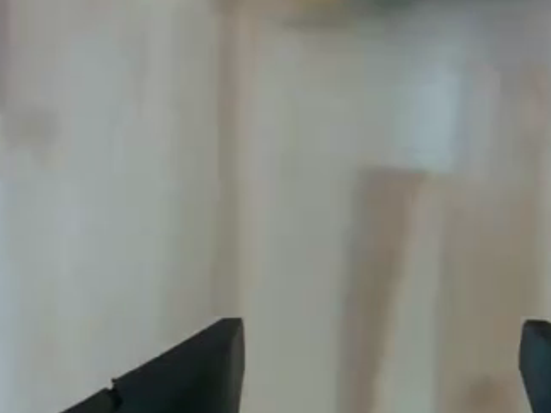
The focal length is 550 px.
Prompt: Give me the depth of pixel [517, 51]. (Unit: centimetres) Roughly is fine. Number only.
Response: 23

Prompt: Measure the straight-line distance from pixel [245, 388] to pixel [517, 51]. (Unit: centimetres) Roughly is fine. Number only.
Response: 19

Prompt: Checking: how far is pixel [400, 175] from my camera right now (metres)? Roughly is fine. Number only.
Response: 0.24

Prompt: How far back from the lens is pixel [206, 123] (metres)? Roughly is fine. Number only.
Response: 0.26

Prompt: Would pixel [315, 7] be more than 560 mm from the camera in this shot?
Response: no

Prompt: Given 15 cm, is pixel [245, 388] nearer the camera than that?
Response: no

